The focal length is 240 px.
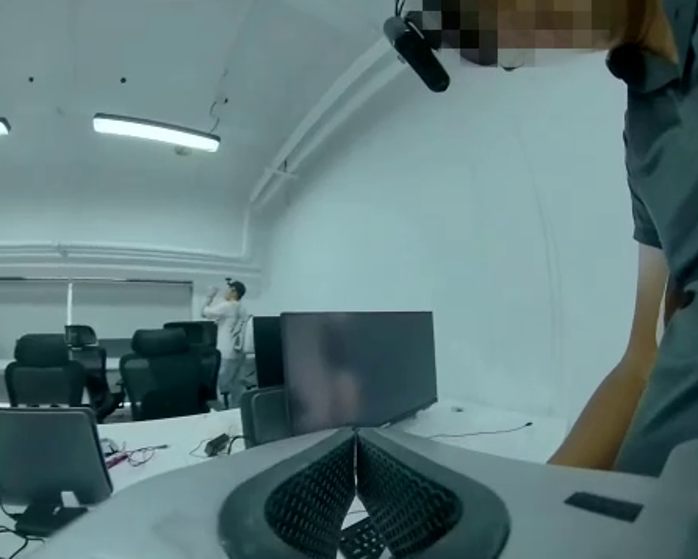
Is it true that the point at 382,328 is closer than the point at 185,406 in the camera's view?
Yes

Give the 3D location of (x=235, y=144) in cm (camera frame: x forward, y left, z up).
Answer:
(257.2, 135.3, 166.7)

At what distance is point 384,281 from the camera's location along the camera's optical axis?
5.309 ft

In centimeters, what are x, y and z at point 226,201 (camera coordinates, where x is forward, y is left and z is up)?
(298.0, 165.1, 109.9)

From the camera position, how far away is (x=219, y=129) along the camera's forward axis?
7.555 ft

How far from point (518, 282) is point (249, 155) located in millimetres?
3167

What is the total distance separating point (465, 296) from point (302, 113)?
2.452 m

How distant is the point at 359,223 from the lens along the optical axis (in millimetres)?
1891

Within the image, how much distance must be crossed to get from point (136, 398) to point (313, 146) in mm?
2501

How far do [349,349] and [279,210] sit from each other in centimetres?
303.1

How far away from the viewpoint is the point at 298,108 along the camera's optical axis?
2237 millimetres

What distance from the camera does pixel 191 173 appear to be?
106.52 inches

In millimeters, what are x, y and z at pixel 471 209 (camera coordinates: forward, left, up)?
(1180, -652, 390)

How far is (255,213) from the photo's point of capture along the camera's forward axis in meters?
3.268

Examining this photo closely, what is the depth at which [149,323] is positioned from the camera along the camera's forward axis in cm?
264.6

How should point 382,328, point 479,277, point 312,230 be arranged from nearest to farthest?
point 382,328
point 479,277
point 312,230

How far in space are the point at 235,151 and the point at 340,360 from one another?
10.174 ft

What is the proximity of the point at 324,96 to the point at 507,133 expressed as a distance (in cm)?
130.2

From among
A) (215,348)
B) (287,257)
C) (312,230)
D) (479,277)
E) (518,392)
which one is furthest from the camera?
(287,257)

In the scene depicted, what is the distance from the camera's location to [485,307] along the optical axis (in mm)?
1065

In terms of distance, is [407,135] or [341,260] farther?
[341,260]

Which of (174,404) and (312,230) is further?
(312,230)

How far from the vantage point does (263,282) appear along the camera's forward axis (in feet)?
11.360
